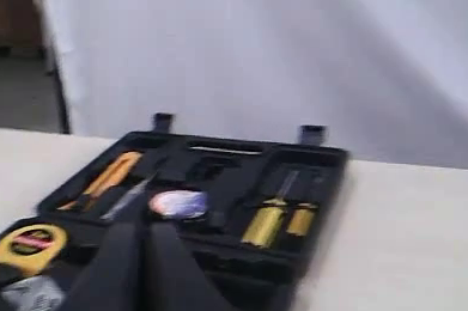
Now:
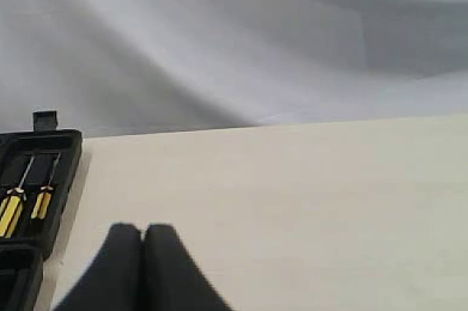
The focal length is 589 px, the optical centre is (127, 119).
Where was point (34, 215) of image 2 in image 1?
[290, 231]
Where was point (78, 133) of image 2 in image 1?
[345, 153]
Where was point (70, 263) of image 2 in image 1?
[323, 288]
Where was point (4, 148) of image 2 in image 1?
[266, 157]
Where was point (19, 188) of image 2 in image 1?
[280, 200]
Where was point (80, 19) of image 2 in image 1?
[354, 31]
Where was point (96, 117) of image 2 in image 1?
[356, 136]
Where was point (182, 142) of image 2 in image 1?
out of view
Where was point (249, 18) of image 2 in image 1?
out of view
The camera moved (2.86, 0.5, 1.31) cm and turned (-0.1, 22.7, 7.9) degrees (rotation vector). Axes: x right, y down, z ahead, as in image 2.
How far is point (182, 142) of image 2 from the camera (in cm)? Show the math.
Same point in image 1: out of view, so can't triangulate
Estimated depth: about 67.5 cm
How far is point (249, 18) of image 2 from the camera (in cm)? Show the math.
Same point in image 1: out of view, so can't triangulate
Estimated depth: about 103.8 cm
